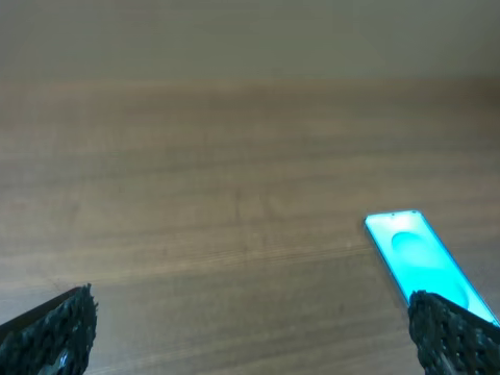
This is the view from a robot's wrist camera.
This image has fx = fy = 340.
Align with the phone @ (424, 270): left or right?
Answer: right
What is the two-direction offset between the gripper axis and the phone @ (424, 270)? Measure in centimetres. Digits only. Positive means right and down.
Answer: (15.7, 13.9)
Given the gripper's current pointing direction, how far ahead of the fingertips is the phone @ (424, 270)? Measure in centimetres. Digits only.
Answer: 18.3
